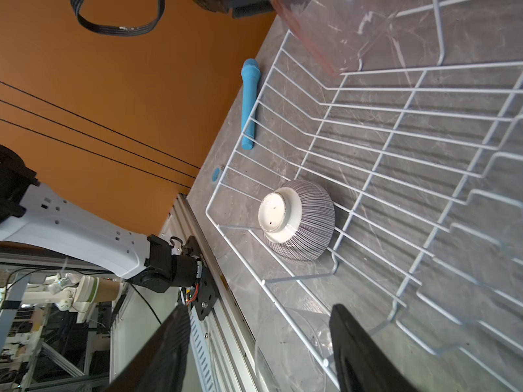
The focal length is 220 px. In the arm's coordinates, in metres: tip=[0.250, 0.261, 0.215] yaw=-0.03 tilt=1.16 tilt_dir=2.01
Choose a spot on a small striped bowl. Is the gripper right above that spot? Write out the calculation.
Small striped bowl: at (295, 213)
Spot straight below the gripper: (404, 314)
Offset right in the image ≈ -0.072 m
Offset up in the image ≈ 0.104 m
Image right, in the arm's axes = (cos(yaw), sin(yaw)) = (cos(-0.03), sin(-0.03)) = (1.000, -0.030)
Image up, in the arm's axes = (-sin(yaw), cos(yaw)) = (0.030, 1.000)
Move = offset right * image right + offset up * image up = -0.072 * (1.000, -0.030) + 0.104 * (0.030, 1.000) = (-0.069, 0.106) m
New position = tip + move = (0.250, 0.261) + (-0.069, 0.106) = (0.181, 0.367) m
Length of the move = sqrt((-0.069)^2 + 0.106^2) = 0.126 m
Lined up (within 0.02 m)? 0.126 >= 0.02, so no
